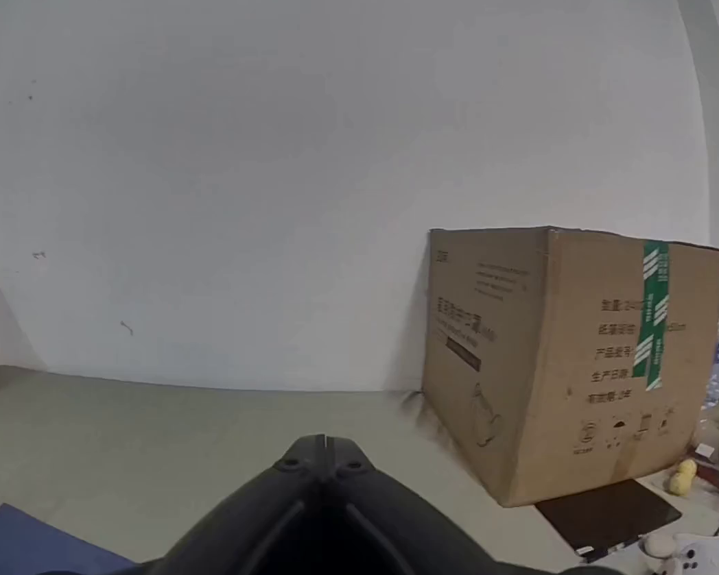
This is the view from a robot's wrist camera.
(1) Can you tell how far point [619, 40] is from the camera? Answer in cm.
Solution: about 114.2 cm
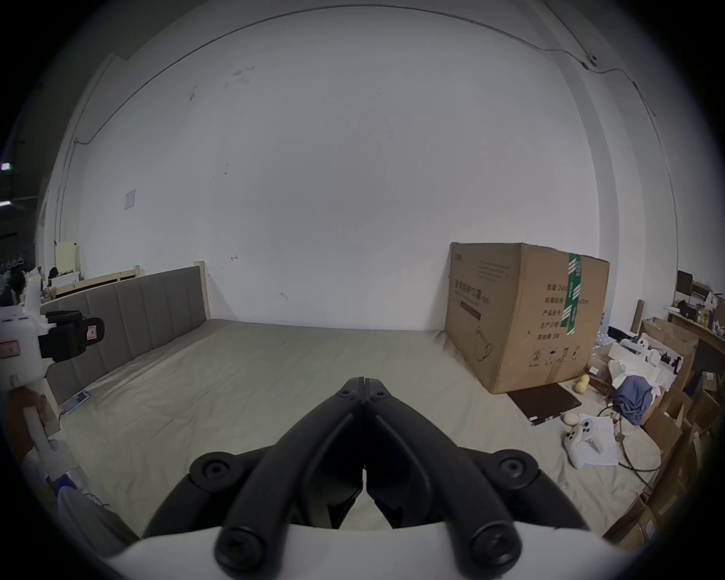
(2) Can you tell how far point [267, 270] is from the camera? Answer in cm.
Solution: about 115.6 cm
